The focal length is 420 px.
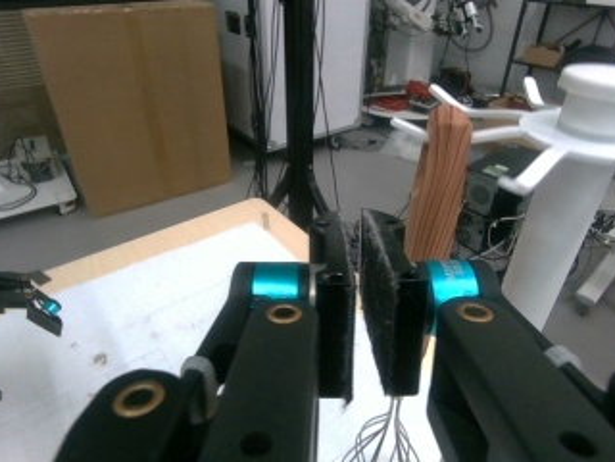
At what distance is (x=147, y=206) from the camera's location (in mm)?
2094

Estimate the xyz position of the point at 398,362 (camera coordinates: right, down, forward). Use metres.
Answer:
(0.018, 0.026, 0.083)

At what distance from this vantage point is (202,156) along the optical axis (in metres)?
2.17

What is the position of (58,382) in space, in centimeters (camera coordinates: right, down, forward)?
(-31.8, 19.3, 53.3)

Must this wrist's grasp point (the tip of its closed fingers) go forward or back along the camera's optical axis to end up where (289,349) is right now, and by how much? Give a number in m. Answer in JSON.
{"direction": "back", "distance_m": 0.053}

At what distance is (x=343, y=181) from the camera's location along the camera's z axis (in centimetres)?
233.8

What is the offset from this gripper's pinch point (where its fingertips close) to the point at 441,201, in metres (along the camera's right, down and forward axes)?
(0.035, -0.016, 0.027)

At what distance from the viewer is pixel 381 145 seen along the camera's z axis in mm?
2737

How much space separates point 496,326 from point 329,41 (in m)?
2.49

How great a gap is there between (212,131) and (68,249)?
0.87 meters

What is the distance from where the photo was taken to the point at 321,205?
5.692 feet

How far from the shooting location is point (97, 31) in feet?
5.39

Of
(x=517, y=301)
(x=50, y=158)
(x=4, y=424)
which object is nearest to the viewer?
(x=517, y=301)

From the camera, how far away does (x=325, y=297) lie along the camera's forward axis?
0.08m

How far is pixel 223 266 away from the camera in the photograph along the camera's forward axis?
71.9 centimetres

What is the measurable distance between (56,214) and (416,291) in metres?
2.31

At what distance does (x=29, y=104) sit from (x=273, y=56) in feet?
5.38

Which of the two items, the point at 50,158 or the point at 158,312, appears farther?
the point at 50,158

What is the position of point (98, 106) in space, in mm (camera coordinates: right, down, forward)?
(-894, -533, 1787)

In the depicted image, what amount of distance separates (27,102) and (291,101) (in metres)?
1.82

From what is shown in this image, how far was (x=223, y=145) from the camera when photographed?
221.5cm

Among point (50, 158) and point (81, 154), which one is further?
point (50, 158)

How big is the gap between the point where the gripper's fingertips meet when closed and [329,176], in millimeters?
2306

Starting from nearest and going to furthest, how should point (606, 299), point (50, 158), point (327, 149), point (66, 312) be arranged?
1. point (66, 312)
2. point (606, 299)
3. point (50, 158)
4. point (327, 149)

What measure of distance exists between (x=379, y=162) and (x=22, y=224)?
1.91m

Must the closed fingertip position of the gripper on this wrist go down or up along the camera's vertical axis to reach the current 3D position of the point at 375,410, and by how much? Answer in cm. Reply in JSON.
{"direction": "down", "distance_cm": 20.8}

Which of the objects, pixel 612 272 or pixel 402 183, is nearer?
pixel 612 272
